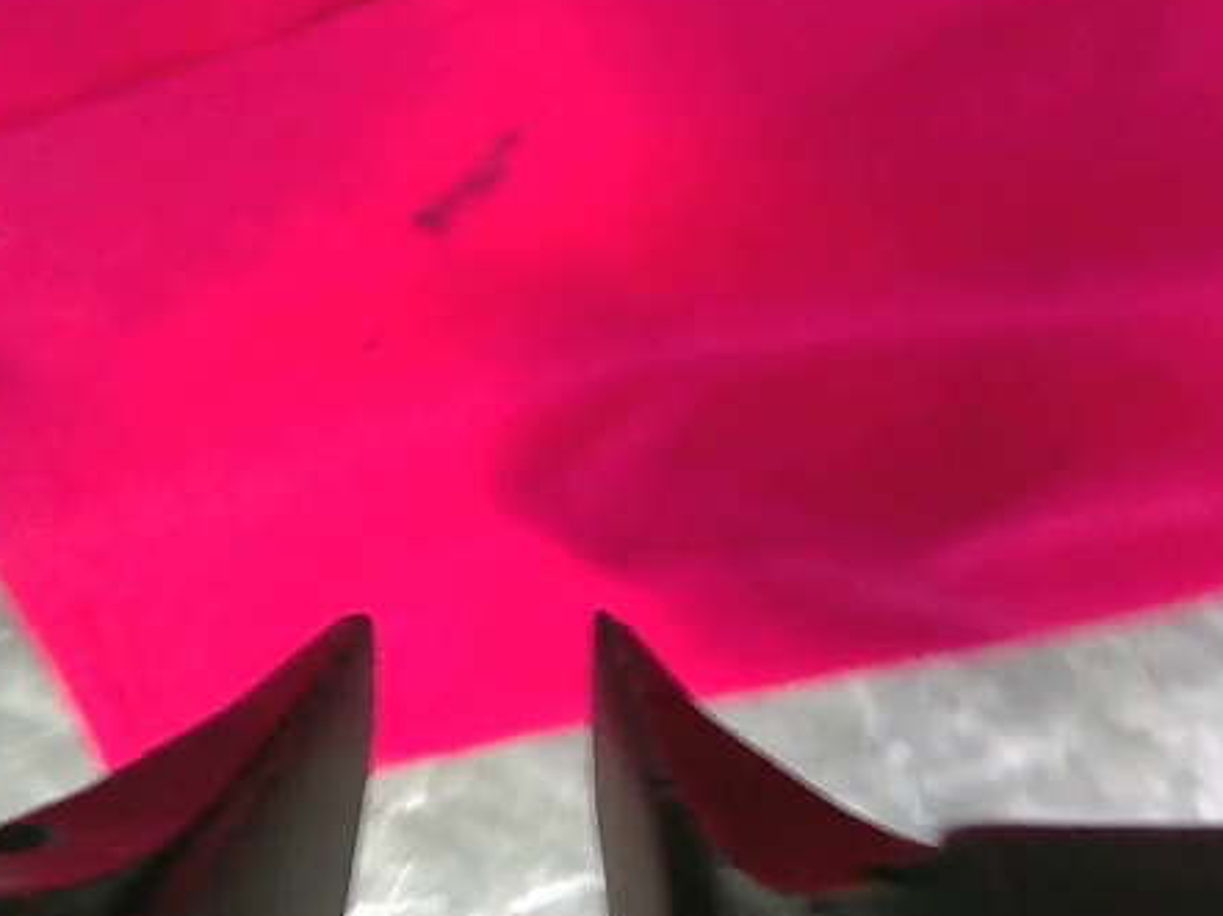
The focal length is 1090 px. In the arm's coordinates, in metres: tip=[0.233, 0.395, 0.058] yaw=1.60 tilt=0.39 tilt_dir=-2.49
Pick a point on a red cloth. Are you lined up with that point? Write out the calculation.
Red cloth: pixel (812, 264)
Where the gripper would land: (537, 513)
Error right in the picture: about 0.037 m
Error up in the picture: about 0.046 m
Picture right, in the arm's axes = (cos(yaw), sin(yaw)) = (cos(1.60), sin(1.60)) = (-0.029, 1.000)
Picture up, in the arm's axes = (-sin(yaw), cos(yaw)) = (-1.000, -0.029)
Move = error right * picture right + error up * picture up = 0.037 * (-0.029, 1.000) + 0.046 * (-1.000, -0.029) = (-0.047, 0.036) m
Target = tip + move = (0.233, 0.395) + (-0.047, 0.036) = (0.186, 0.431) m
Length of the move = sqrt((-0.047)^2 + 0.036^2) = 0.059 m
Lined up (within 0.02 m)? 0.059 >= 0.02, so no
